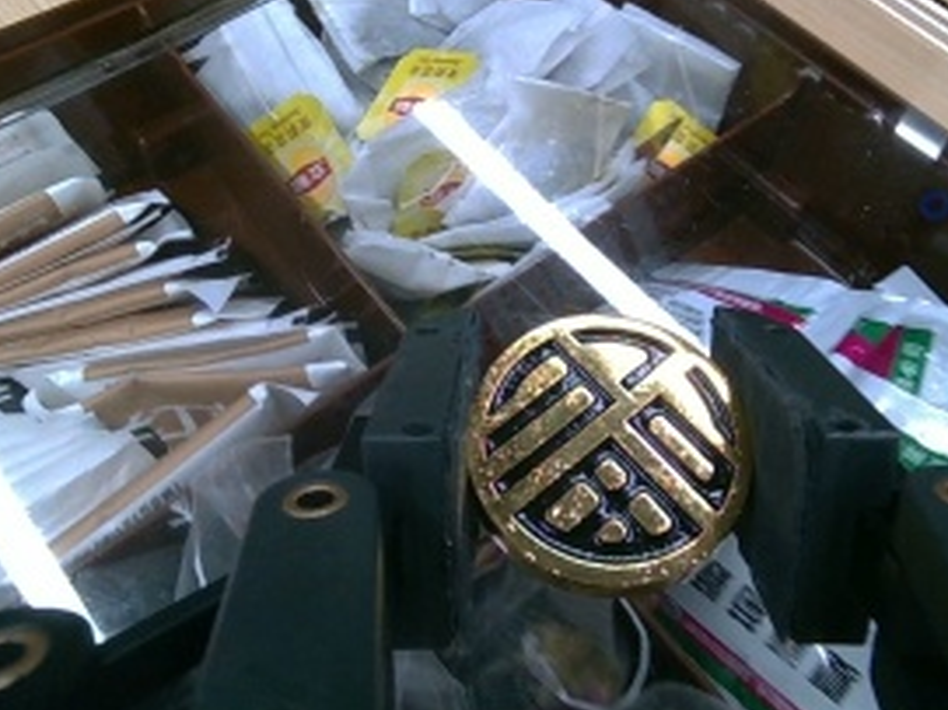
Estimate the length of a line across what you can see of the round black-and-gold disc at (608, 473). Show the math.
Actual size ≈ 3.2 cm
Endpoints: (572, 320), (636, 589)
Apparent size = sqrt((636 - 572)^2 + (589 - 320)^2) = 277 px
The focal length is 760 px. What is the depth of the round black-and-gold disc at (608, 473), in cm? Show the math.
Depth = focal length * actual size / apparent size = 760 * 3.2 / 277 = 8.8 cm
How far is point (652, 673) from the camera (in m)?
0.126
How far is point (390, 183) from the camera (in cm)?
18.2
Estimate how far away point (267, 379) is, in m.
0.149
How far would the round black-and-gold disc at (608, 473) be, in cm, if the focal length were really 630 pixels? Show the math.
Depth = focal length * actual size / apparent size = 630 * 3.2 / 277 = 7.3 cm
